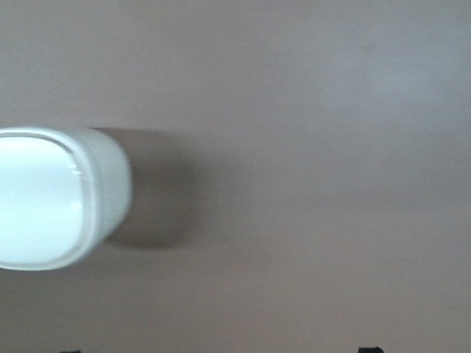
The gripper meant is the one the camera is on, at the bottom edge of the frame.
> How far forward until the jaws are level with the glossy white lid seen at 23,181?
Around 255 mm.
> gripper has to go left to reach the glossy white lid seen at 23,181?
Yes.
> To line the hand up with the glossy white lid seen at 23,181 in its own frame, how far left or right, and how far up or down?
Left by 195 mm / up by 24 mm.
